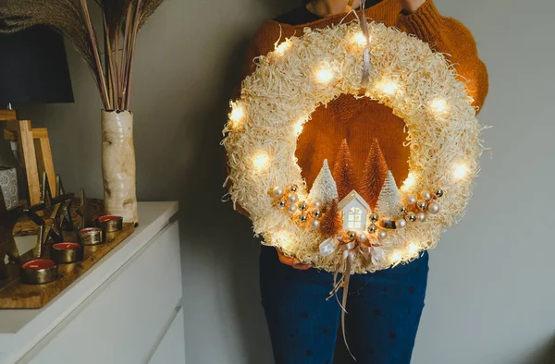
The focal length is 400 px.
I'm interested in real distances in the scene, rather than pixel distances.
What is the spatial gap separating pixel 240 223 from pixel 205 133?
32 cm

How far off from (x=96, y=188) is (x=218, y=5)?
72 centimetres

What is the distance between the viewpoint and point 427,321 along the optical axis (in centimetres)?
141

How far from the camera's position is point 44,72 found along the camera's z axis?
3.32ft

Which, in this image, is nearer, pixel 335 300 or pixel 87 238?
pixel 87 238

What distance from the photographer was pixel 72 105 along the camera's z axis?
130 centimetres

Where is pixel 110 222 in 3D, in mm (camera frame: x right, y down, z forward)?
(-369, 89, 884)

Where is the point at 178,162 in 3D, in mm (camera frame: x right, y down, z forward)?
(-331, -66, 1331)

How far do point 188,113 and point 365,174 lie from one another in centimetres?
63

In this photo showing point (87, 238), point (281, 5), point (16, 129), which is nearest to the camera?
point (87, 238)

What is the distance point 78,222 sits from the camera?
973mm

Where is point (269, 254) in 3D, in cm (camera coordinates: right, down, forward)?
(-2, 21, 113)

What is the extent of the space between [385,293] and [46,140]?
100 centimetres

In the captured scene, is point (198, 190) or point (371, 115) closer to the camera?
point (371, 115)

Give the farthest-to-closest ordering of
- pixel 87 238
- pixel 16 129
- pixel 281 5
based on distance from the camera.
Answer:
pixel 281 5, pixel 16 129, pixel 87 238

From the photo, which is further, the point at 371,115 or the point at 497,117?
the point at 497,117

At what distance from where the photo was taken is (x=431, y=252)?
4.50ft

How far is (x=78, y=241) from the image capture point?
0.84 m

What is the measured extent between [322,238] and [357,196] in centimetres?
13

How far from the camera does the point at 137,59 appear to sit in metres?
1.28

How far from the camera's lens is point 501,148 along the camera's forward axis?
4.22 ft

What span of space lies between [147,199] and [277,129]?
66cm

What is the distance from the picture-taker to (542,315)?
1.39 meters
